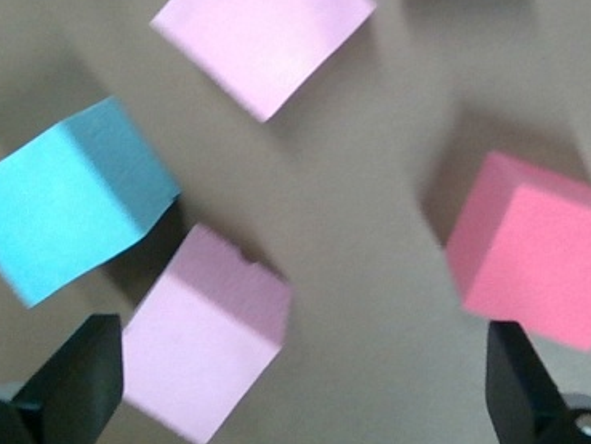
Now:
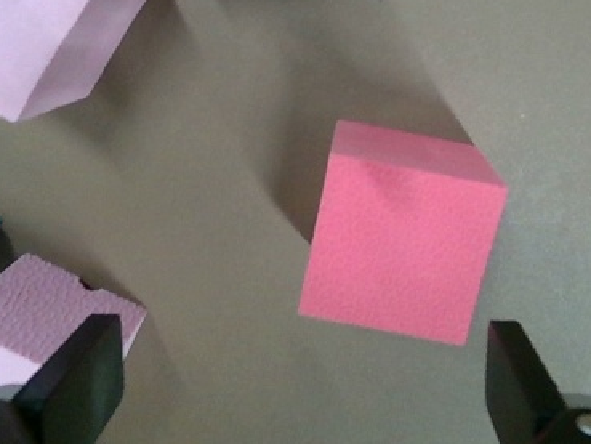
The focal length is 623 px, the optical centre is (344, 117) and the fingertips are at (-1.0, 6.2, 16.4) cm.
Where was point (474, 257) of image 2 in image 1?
out of view
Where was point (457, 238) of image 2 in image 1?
out of view
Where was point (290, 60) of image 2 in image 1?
[458, 95]
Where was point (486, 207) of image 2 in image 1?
out of view
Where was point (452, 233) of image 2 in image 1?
out of view
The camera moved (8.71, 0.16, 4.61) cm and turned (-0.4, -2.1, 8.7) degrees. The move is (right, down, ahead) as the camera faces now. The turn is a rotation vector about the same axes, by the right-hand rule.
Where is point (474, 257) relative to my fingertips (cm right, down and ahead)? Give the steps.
Match in image 1: out of view, so can't triangulate
Depth ≈ 21.1 cm
Right of the camera = (x - centre x) * depth / focal length = (474 - 344) * 21.1 / 623 = 4.4 cm
Down from the camera = (y - centre y) * depth / focal length = (257 - 117) * 21.1 / 623 = 4.7 cm
From the fingertips = (right, down, depth) - fingertips = (4.4, 4.7, 21.1) - (-1.0, 6.2, 16.4) = (5.4, -1.5, 4.7) cm
Between the fingers? no
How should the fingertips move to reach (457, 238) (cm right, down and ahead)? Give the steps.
Match in image 1: out of view, so can't triangulate
Depth ≈ 21.0 cm
Right of the camera = (x - centre x) * depth / focal length = (457 - 344) * 21.0 / 623 = 3.8 cm
Down from the camera = (y - centre y) * depth / focal length = (238 - 117) * 21.0 / 623 = 4.1 cm
From the fingertips = (right, down, depth) - fingertips = (3.8, 4.1, 21.0) - (-1.0, 6.2, 16.4) = (4.8, -2.1, 4.6) cm
Between the fingers? no
